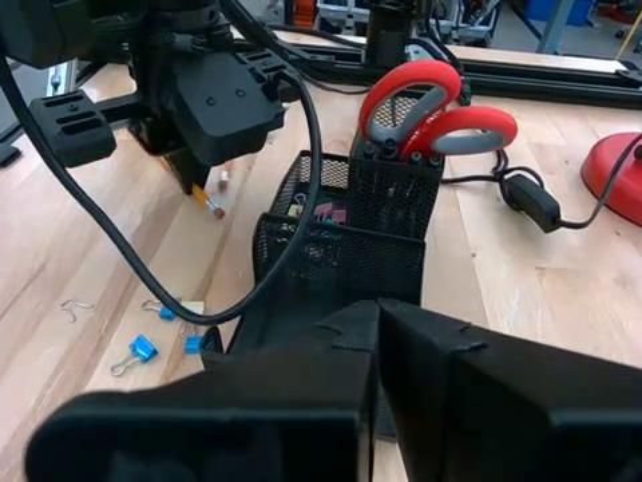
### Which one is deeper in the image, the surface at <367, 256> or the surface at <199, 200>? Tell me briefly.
The surface at <199, 200>, I'd say.

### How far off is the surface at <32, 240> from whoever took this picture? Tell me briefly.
Approximately 0.32 meters.

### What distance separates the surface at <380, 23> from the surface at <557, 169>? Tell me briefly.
Roughly 0.26 meters in a straight line.

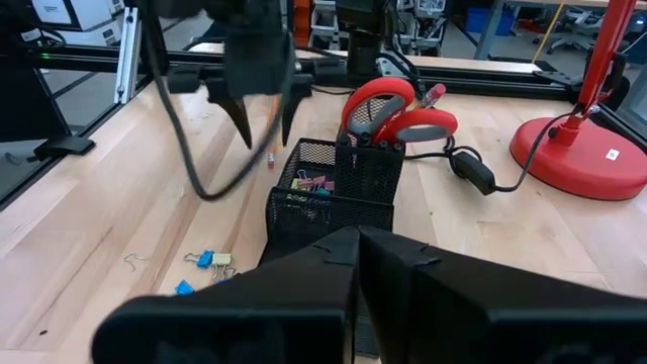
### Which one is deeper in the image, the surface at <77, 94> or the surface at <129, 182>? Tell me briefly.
The surface at <77, 94>, I'd say.

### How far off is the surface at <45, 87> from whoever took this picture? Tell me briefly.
Approximately 1.60 meters.

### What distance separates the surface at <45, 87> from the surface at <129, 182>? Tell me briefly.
Roughly 1.77 meters in a straight line.

